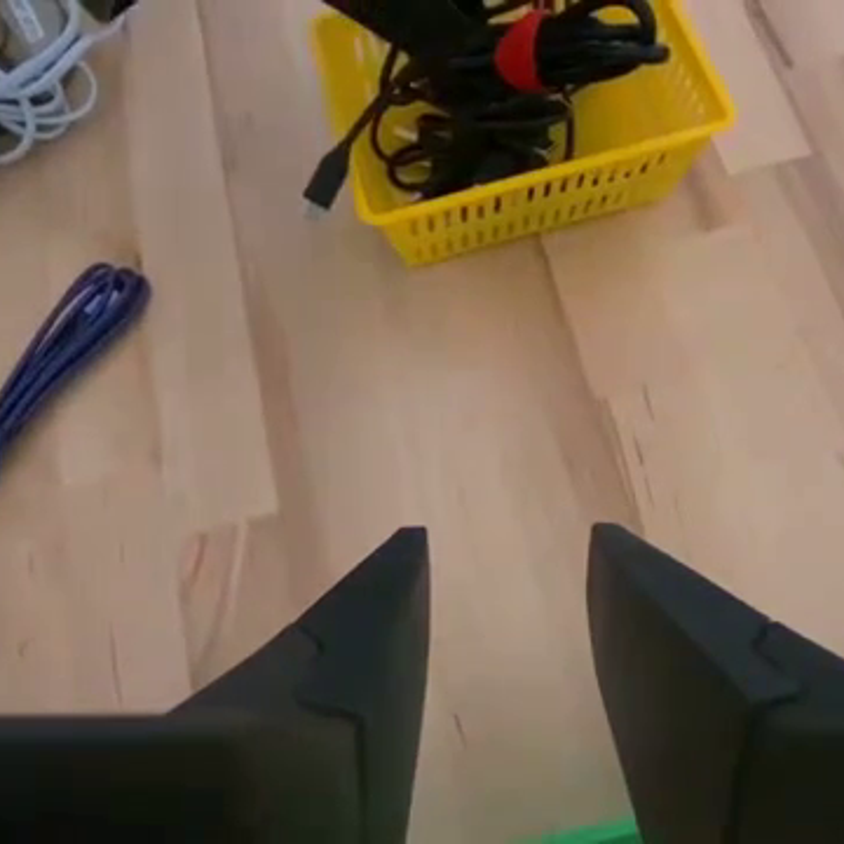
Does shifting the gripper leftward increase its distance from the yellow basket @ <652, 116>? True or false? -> True.
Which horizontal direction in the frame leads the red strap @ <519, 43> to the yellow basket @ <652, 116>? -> right
